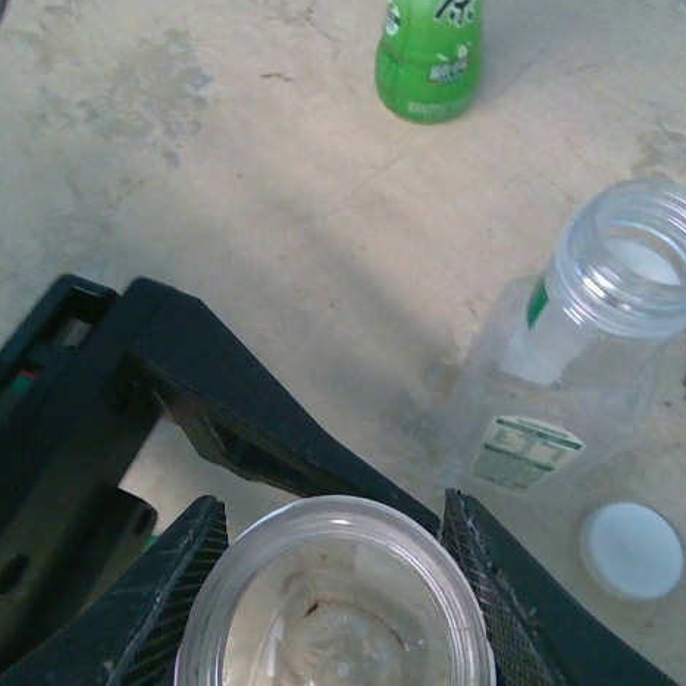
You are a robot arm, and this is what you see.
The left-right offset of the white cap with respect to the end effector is 12.9cm right.
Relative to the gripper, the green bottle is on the right.
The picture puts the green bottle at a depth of 33.3cm.
